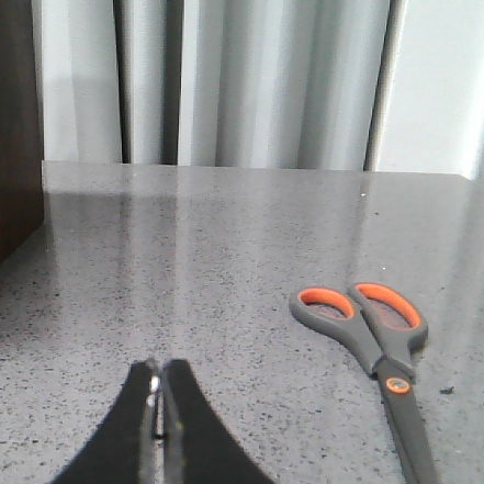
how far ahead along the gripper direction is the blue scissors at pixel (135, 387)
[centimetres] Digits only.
No blue scissors in this image
